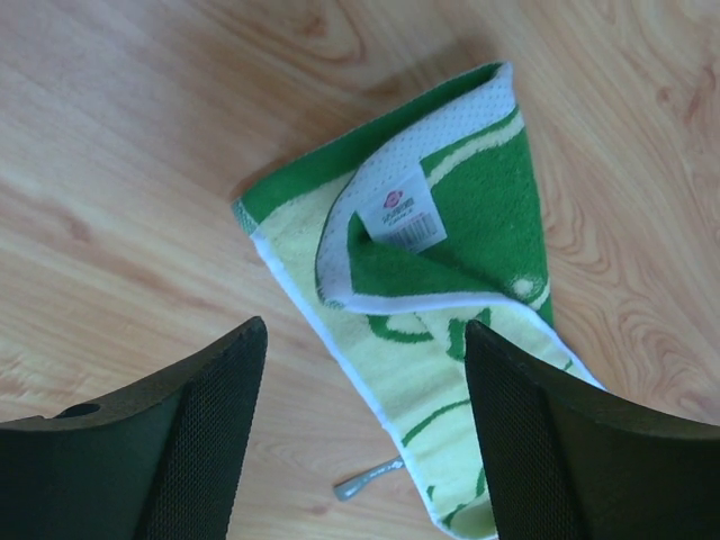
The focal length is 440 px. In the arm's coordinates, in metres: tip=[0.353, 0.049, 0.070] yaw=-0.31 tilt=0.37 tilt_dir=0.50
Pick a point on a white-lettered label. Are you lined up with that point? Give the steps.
White-lettered label: at (401, 218)
Spot straight below the gripper: (340, 268)
Gap right in the image: about 0.027 m
Gap up in the image: about 0.016 m
Image right, in the arm's axes = (cos(yaw), sin(yaw)) = (cos(-0.31), sin(-0.31)) = (0.952, -0.305)
Image up, in the arm's axes = (-sin(yaw), cos(yaw)) = (0.305, 0.952)
Move = gap right * image right + gap up * image up = 0.027 * (0.952, -0.305) + 0.016 * (0.305, 0.952) = (0.031, 0.007) m
Target = tip + move = (0.353, 0.049) + (0.031, 0.007) = (0.384, 0.056) m
Distance to move = sqrt(0.031^2 + 0.007^2) = 0.032 m
Lined up (within 0.02 m)? 0.032 >= 0.02, so no
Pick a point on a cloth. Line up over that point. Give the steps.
Cloth: at (390, 308)
Spot straight below the gripper: (340, 268)
Gap right in the image: about 0.020 m
Gap up in the image: about -0.021 m
Image right, in the arm's axes = (cos(yaw), sin(yaw)) = (cos(-0.31), sin(-0.31)) = (0.952, -0.305)
Image up, in the arm's axes = (-sin(yaw), cos(yaw)) = (0.305, 0.952)
Move = gap right * image right + gap up * image up = 0.020 * (0.952, -0.305) + (-0.021) * (0.305, 0.952) = (0.013, -0.026) m
Target = tip + move = (0.353, 0.049) + (0.013, -0.026) = (0.366, 0.023) m
Distance to move = sqrt(0.013^2 + (-0.026)^2) = 0.029 m
Lined up before the move (within 0.02 m)? 0.029 >= 0.02, so no
